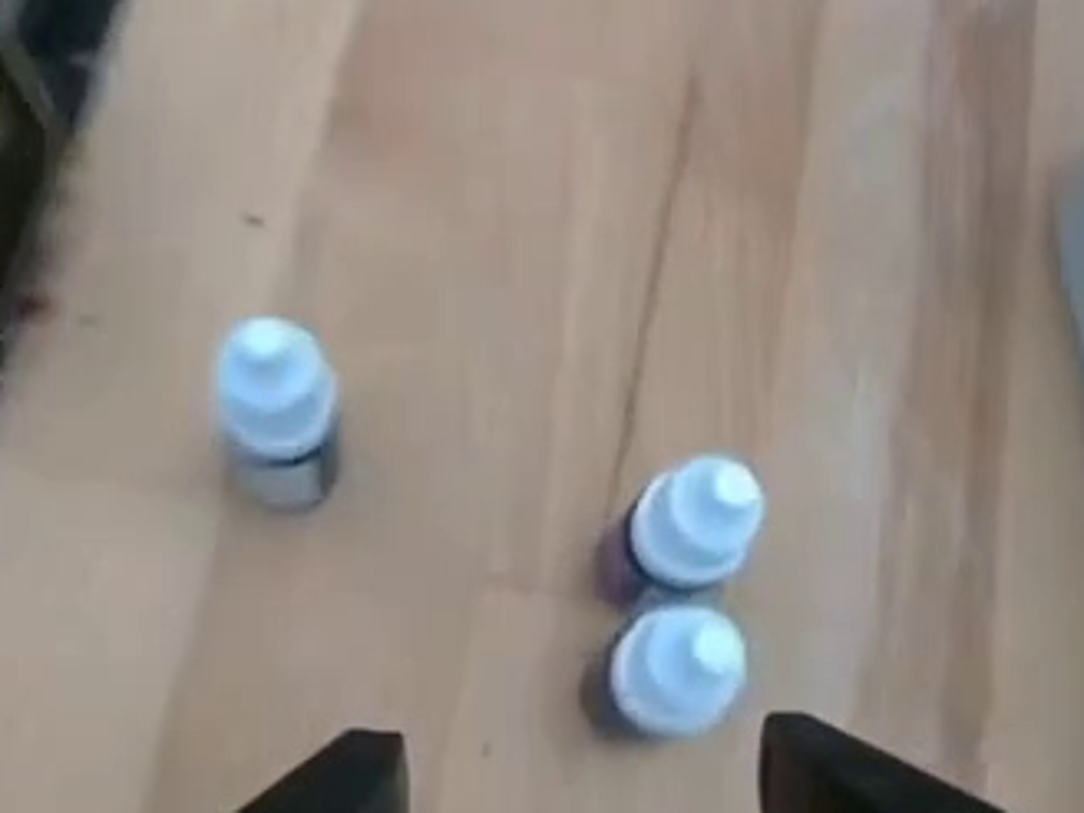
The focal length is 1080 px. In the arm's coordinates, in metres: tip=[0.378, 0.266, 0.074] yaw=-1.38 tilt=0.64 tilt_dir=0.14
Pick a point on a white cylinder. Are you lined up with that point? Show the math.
White cylinder: pixel (682, 662)
Where the gripper would land if lowered vertically: (533, 798)
Error right in the picture ≈ 0.017 m
Error up in the picture ≈ 0.015 m
Picture right, in the arm's axes = (cos(yaw), sin(yaw)) = (cos(-1.38), sin(-1.38)) = (0.190, -0.982)
Picture up, in the arm's axes = (-sin(yaw), cos(yaw)) = (0.982, 0.190)
Move = error right × picture right + error up × picture up = 0.017 × (0.190, -0.982) + 0.015 × (0.982, 0.190) = (0.018, -0.014) m
New position = tip + move = (0.378, 0.266) + (0.018, -0.014) = (0.396, 0.252) m
Distance to move = √(0.018² + (-0.014)²) = 0.023 m
Lined up (within 0.02 m)? 0.023 ≥ 0.02, so no
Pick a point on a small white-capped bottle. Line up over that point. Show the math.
Small white-capped bottle: pixel (275, 388)
Where the gripper would land if lowered vertically: (533, 798)
Error right in the picture ≈ -0.038 m
Error up in the picture ≈ 0.052 m
Picture right, in the arm's axes = (cos(yaw), sin(yaw)) = (cos(-1.38), sin(-1.38)) = (0.190, -0.982)
Picture up, in the arm's axes = (-sin(yaw), cos(yaw)) = (0.982, 0.190)
Move = error right × picture right + error up × picture up = -0.038 × (0.190, -0.982) + 0.052 × (0.982, 0.190) = (0.044, 0.047) m
New position = tip + move = (0.378, 0.266) + (0.044, 0.047) = (0.422, 0.313) m
Distance to move = √(0.044² + 0.047²) = 0.064 m
Lined up to begin with (within 0.02 m)? 0.064 ≥ 0.02, so no
